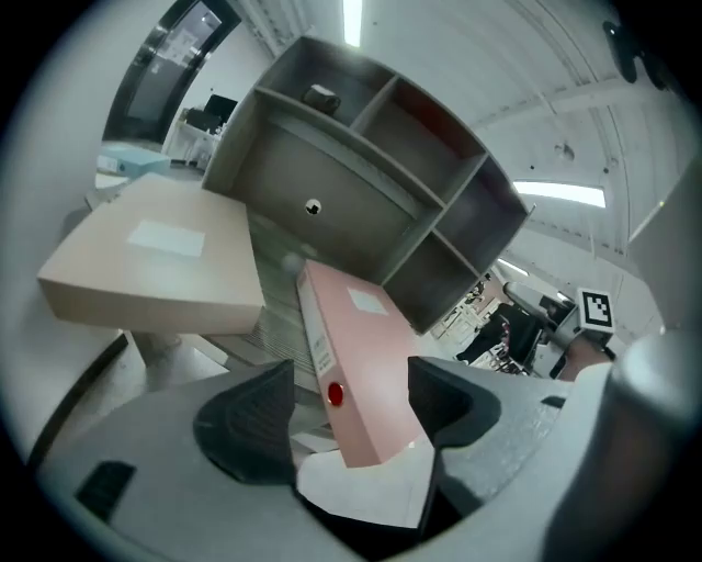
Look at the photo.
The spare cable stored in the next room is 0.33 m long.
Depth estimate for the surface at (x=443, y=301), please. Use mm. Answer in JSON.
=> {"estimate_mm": 557}
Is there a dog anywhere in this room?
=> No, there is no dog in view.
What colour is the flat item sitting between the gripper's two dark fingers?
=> It is pink.
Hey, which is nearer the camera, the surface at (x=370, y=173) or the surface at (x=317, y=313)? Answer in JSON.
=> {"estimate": "surface at (x=317, y=313)"}
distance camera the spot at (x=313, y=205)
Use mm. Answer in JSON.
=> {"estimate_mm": 511}
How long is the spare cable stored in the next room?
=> The spare cable is 0.33 m long.
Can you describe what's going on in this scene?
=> A gripper with dark fingers is reaching toward a file-like box in front of a grey shelving unit with several compartments. Another pale box sits to the left, and the room around it has white walls and bright ceiling lights. Some equipment, including a part with a black-and-white square marker, is visible on the right.
